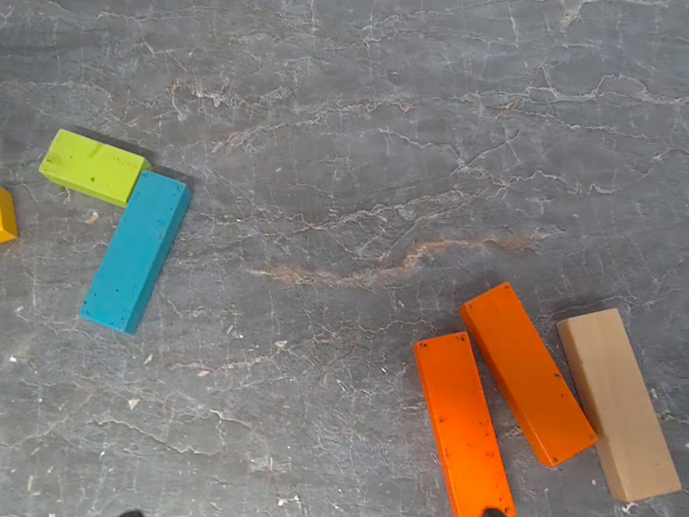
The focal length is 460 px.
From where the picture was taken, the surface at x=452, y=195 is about 0.30 m away.
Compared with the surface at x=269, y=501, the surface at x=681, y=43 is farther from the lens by 0.10 m.
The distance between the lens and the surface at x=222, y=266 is 0.28 m.
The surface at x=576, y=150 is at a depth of 0.32 m.
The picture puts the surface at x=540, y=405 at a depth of 0.25 m.
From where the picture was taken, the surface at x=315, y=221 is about 0.29 m away.
